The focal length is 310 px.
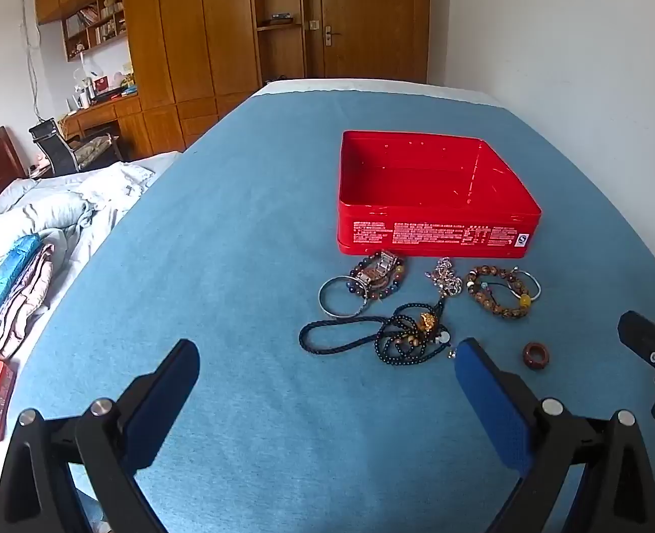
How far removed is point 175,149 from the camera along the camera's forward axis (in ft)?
7.98

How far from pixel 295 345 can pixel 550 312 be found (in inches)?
12.22

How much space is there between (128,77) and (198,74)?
1224 mm

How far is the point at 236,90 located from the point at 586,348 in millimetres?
2560

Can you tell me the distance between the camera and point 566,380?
0.24 m

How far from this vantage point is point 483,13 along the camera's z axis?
112.8 centimetres

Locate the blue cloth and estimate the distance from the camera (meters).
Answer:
(250, 229), 0.438 meters

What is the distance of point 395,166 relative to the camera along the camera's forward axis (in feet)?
1.77

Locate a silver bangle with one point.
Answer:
[339, 297]

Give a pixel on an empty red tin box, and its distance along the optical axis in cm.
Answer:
(432, 229), 35.8 cm

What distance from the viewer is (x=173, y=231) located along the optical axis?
445 mm

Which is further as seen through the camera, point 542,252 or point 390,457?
point 542,252

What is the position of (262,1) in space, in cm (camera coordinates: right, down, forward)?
(-54.8, -220.6, 184.6)

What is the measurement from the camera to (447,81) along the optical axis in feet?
6.41

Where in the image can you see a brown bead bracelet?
(498, 293)

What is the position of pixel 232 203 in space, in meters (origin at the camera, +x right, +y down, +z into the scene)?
(-0.158, -0.104, 0.491)

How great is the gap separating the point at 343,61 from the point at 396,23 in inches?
26.23

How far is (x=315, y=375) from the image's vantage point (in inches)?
10.89

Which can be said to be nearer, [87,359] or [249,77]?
[87,359]

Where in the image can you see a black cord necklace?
(377, 335)

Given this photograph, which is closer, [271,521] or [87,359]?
[271,521]

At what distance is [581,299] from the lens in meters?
0.32

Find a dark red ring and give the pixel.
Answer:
(538, 354)
